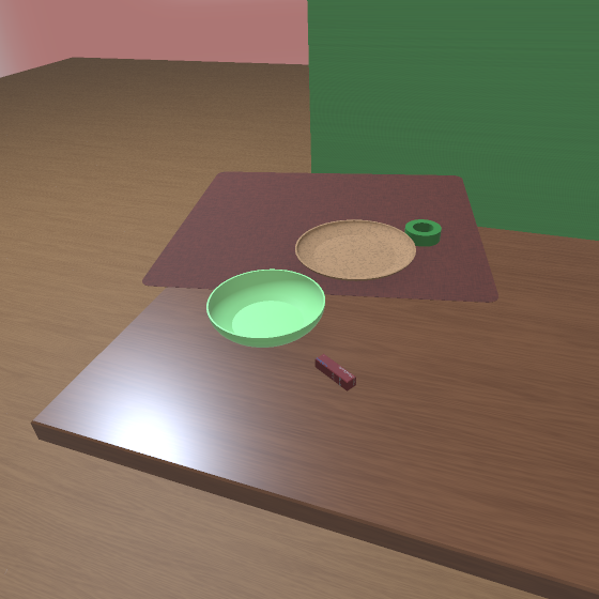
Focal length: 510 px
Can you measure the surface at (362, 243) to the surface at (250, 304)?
Approx. 0.225 m
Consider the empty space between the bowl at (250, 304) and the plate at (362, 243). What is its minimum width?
Approx. 0.046 m
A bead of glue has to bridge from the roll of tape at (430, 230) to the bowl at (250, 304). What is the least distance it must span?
Approx. 0.217 m
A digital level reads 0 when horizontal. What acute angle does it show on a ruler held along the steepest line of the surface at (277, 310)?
Approx. 0 deg
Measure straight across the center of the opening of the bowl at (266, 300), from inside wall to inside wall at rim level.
Approx. 0.138 m
